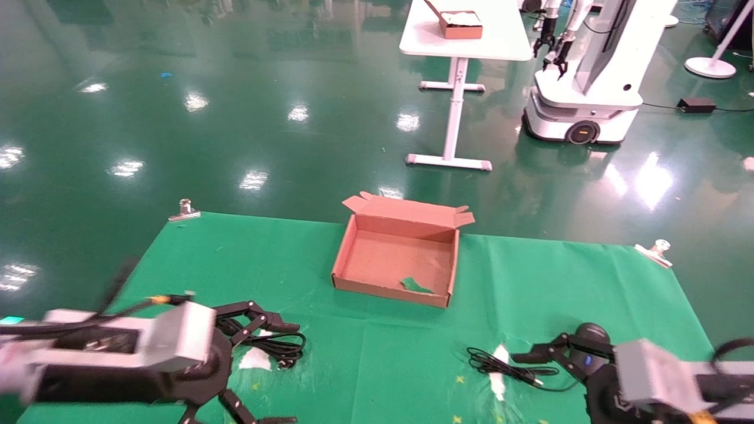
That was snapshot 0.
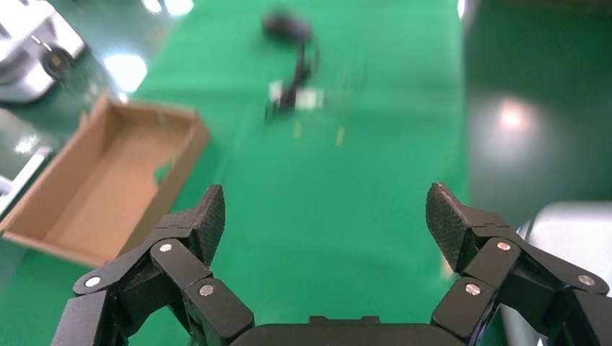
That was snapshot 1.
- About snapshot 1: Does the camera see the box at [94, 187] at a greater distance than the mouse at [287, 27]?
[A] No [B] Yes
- [A]
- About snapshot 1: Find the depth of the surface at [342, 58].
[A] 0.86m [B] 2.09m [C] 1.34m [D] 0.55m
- [D]
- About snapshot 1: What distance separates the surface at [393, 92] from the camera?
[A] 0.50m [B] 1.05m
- [A]
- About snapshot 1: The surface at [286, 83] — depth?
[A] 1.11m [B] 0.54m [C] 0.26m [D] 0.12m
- [B]
